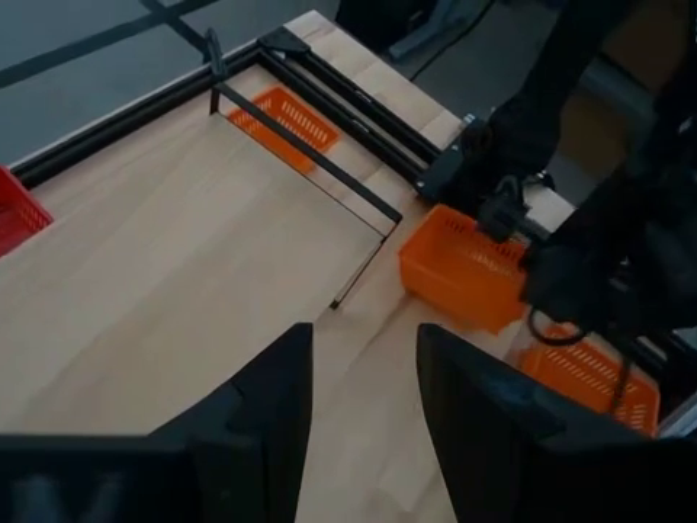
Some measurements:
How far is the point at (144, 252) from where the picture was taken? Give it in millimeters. 336 mm.
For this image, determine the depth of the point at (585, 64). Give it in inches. Approximately 19.3 in.
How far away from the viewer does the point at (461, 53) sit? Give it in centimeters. It's 242.1 cm away.
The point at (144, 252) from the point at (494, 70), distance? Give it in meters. Somewhere around 2.479 m.
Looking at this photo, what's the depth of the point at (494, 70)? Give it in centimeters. Its depth is about 243.6 cm.
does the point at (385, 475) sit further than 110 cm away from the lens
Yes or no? No
